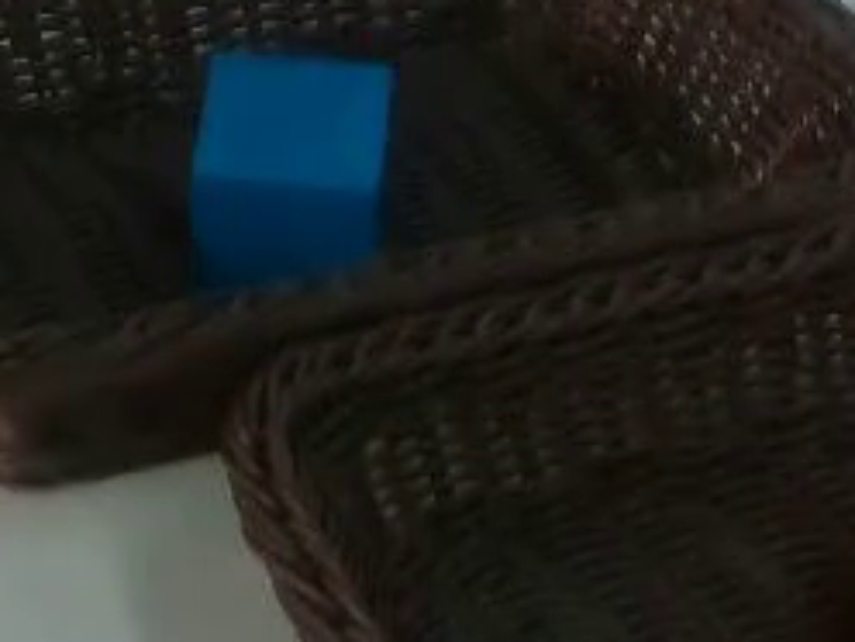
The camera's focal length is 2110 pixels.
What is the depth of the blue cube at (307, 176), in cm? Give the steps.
Real size ≈ 4.8 cm
Edges: (193, 167), (379, 182)
Size in pixels = √((379 − 193)² + (182 − 167)²) = 187 px
Distance = focal length × real size / size in pixels = 2110 × 4.8 / 187 = 54.2 cm
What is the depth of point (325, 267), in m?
0.564
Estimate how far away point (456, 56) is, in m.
0.667
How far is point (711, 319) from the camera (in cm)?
52.6
